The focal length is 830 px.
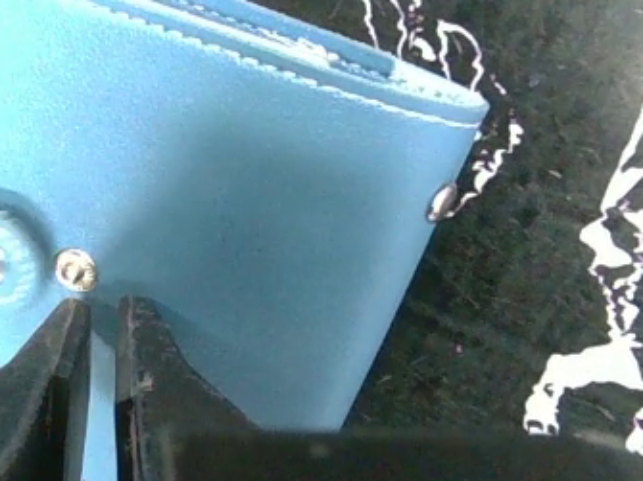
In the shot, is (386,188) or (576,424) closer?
(386,188)

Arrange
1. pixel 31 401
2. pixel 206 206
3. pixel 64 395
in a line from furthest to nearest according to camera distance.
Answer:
pixel 206 206 → pixel 64 395 → pixel 31 401

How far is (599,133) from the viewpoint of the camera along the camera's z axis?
5.15 inches

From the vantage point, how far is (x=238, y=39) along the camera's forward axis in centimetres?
12.1

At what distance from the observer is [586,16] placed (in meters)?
0.125

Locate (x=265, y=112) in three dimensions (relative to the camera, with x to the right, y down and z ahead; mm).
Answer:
(-9, -19, 124)

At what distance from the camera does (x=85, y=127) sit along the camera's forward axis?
131mm

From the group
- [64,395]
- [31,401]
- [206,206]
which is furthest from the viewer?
[206,206]

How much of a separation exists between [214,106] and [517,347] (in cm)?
6.5

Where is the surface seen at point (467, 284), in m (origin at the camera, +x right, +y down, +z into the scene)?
(0.023, 0.007, 0.145)

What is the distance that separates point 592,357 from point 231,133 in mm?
68

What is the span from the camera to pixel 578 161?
0.133 metres

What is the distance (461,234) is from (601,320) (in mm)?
25

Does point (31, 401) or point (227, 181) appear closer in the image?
point (31, 401)

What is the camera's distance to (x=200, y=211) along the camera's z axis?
0.134 metres

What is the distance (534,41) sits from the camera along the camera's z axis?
12.8 centimetres

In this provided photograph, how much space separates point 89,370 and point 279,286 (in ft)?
0.129

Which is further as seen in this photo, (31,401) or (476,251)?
(476,251)

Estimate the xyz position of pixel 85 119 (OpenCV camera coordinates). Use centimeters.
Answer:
(-3.8, -2.0, 13.0)

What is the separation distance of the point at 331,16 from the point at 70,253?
59mm

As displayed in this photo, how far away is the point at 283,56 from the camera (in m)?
0.121

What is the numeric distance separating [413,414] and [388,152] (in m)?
0.056

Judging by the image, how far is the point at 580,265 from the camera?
0.139 m
